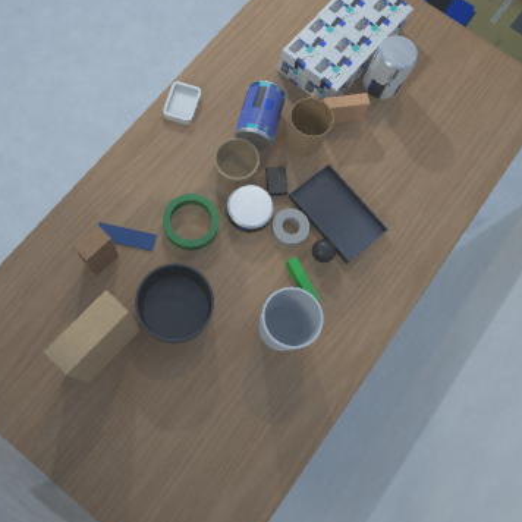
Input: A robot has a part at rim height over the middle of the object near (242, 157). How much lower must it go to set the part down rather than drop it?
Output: 1.5 inches
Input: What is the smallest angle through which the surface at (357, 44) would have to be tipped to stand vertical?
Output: 90°
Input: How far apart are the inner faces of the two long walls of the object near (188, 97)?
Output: 1.9 inches
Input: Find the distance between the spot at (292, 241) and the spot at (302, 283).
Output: 3.2 inches
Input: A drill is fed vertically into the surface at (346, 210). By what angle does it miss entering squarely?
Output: 0°
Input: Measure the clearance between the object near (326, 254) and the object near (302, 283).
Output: 1.2 inches
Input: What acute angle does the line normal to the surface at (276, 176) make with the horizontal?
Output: 89°
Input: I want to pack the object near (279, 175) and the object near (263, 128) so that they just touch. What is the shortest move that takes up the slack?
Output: 1.4 inches
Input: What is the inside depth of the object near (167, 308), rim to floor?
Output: 2.3 inches
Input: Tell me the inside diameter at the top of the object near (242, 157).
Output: 2.9 inches
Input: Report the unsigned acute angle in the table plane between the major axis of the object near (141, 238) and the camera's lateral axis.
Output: 11°
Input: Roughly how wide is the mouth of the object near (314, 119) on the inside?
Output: 3.0 inches
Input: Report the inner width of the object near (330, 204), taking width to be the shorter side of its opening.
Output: 3.7 inches
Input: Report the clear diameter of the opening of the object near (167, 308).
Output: 4.8 inches
